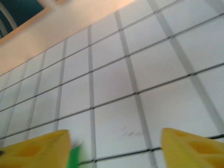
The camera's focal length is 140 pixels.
> Estimate how far the plane at x=74, y=157 sits to the left or right of the gripper tips. Give it in meters. A rough figure will do.
0.07 to the left
> How far away along the pointing direction is the plane at x=74, y=157 from the gripper fingertips? Give it in meters. A rough figure will do.
0.10
